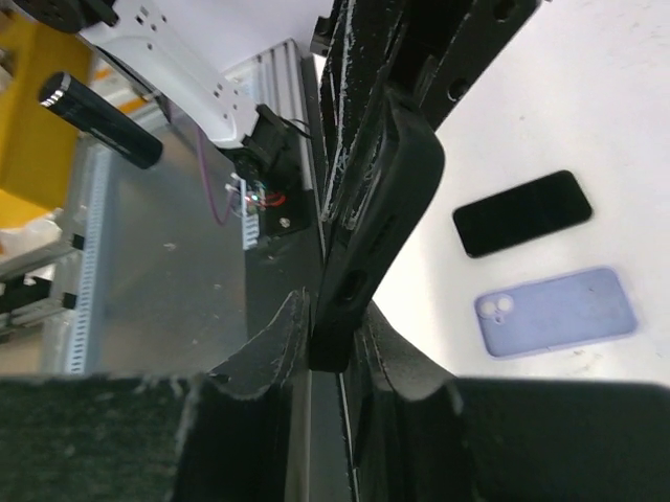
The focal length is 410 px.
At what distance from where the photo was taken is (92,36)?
0.37m

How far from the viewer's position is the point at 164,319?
0.65 metres

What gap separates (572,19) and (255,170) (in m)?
0.47

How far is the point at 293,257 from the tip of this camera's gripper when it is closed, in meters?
0.44

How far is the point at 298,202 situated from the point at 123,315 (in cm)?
36.5

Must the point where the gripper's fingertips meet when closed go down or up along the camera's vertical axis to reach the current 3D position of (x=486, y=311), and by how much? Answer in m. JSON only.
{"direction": "down", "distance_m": 0.047}

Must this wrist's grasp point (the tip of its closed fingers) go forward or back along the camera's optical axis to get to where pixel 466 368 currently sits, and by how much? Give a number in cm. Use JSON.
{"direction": "forward", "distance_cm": 30.0}

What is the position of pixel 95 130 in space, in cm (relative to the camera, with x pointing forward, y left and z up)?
(67.7, 40.4, 20.8)

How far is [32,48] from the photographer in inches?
77.65

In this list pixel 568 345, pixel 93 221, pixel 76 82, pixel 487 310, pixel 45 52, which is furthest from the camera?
pixel 45 52

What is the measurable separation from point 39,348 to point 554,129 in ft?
3.01

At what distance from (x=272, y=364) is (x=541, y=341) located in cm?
42.3

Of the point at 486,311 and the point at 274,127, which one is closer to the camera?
the point at 486,311

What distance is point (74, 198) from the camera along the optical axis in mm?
850

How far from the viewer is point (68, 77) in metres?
0.62

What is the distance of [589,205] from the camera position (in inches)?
17.84

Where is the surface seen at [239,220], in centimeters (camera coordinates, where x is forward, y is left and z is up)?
(65.4, 15.6, 5.4)

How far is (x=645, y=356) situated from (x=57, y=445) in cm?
49.1

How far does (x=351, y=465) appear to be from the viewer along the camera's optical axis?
463 millimetres

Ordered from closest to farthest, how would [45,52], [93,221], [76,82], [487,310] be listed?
1. [487,310]
2. [76,82]
3. [93,221]
4. [45,52]

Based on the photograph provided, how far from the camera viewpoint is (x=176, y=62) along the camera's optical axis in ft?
1.38

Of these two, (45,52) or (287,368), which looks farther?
(45,52)

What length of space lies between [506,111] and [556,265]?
220 millimetres

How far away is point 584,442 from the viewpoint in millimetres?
30

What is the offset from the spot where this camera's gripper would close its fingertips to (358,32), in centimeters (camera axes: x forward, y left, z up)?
(1.7, -1.0, 10.9)

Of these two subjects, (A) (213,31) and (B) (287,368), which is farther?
(A) (213,31)

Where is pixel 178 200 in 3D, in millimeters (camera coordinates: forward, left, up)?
(726, 283, 96)
